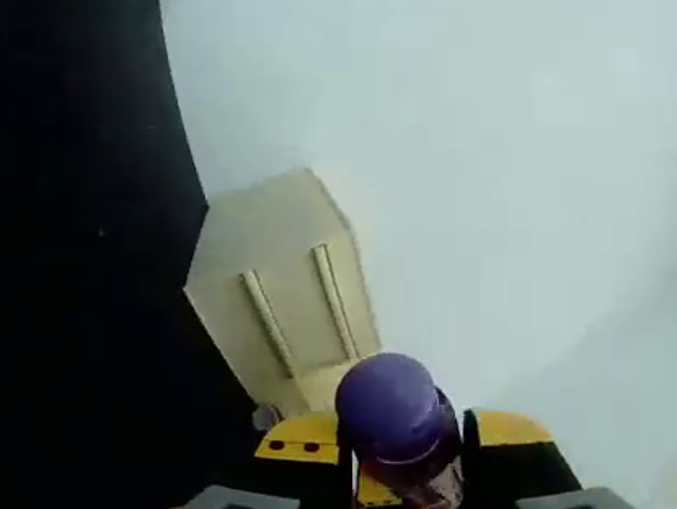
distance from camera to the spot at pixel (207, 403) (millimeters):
228
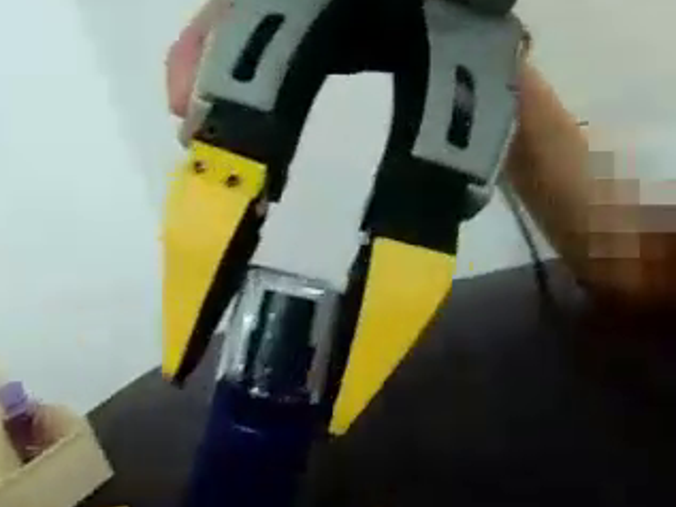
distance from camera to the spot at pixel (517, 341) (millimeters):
346
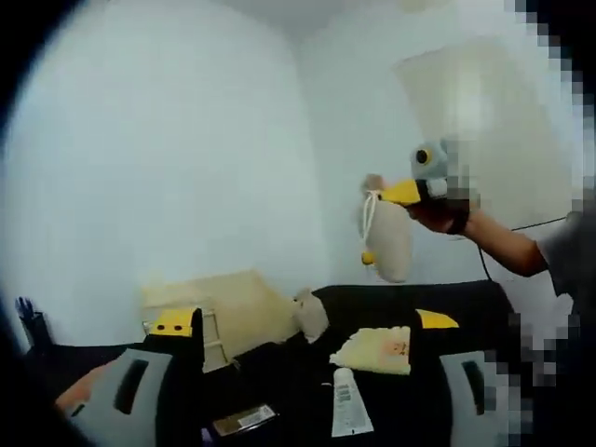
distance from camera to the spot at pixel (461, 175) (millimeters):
214
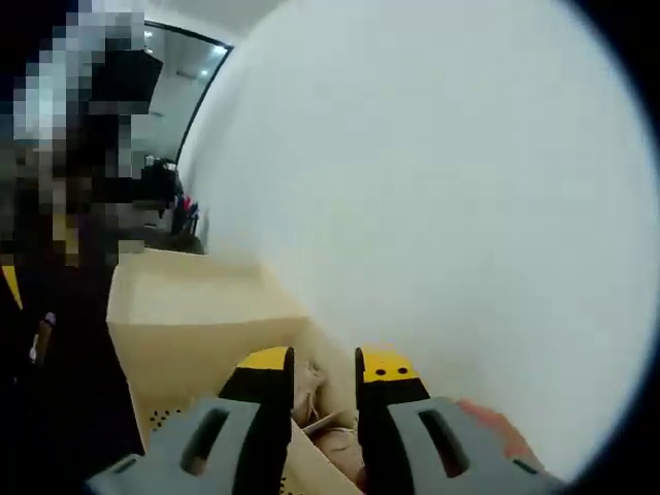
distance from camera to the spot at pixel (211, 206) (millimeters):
572
